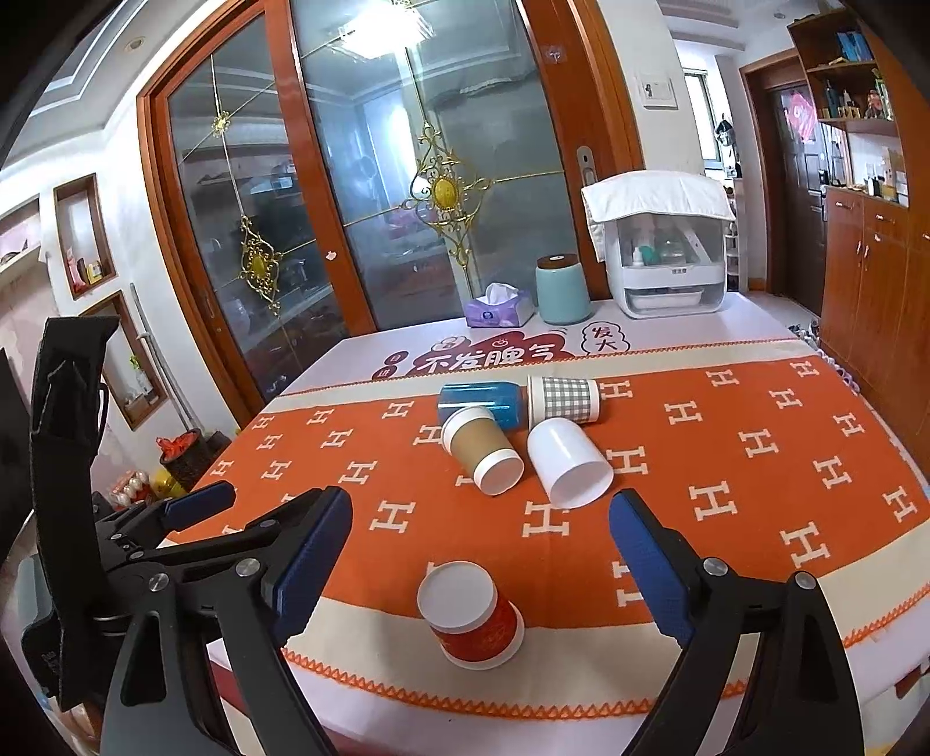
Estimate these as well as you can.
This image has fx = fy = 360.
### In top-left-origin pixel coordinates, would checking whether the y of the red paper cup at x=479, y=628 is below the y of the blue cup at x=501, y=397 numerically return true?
No.

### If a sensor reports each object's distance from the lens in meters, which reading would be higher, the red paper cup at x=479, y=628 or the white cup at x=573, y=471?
The white cup.

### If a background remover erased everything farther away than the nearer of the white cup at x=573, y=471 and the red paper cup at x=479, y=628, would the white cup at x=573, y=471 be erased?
Yes.

